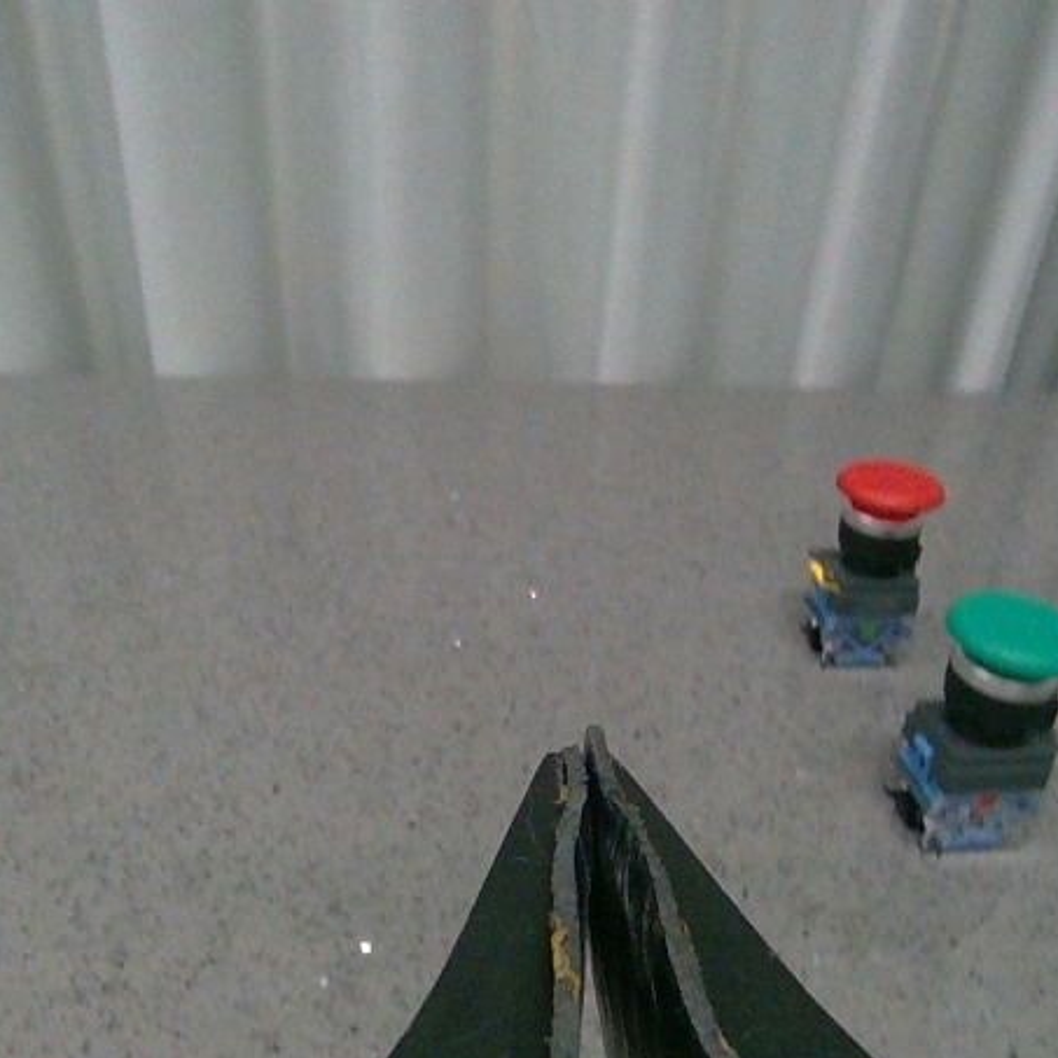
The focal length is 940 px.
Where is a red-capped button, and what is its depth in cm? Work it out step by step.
Pixel: (886, 489)
Opposite edges: (844, 491), (944, 491)
Size in pixels = 944 − 844 = 100 px
Real size ≈ 3.6 cm
Distance from the camera = focal length × real size ÷ size in pixels = 940 × 3.6 ÷ 100 = 33.8 cm
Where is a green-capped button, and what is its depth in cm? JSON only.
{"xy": [1017, 636], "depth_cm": 25.9}
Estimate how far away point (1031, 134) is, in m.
0.58
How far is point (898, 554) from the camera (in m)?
0.34
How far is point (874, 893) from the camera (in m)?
0.27
